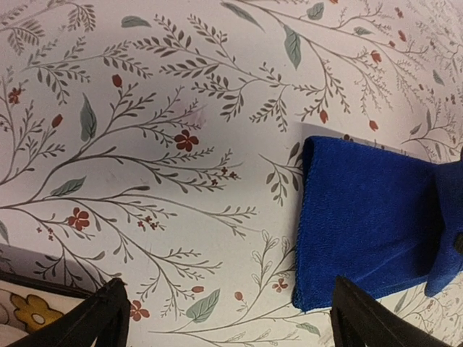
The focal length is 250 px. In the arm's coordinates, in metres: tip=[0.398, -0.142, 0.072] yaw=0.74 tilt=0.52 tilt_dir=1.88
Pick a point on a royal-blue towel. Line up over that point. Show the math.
Royal-blue towel: at (372, 223)
Where the gripper would land: (207, 249)
Gap right in the picture ~ 0.141 m
Gap up in the picture ~ 0.006 m
Picture right, in the arm's axes = (cos(yaw), sin(yaw)) = (cos(0.74), sin(0.74)) = (0.738, 0.674)
Picture up, in the arm's axes = (-sin(yaw), cos(yaw)) = (-0.674, 0.738)
Move = gap right * picture right + gap up * picture up = 0.141 * (0.738, 0.674) + 0.006 * (-0.674, 0.738) = (0.100, 0.099) m
New position = tip + move = (0.398, -0.142) + (0.100, 0.099) = (0.498, -0.043) m
Distance to move = sqrt(0.100**2 + 0.099**2) = 0.141 m
Lined up to begin with (within 0.02 m)? 0.141 >= 0.02, so no
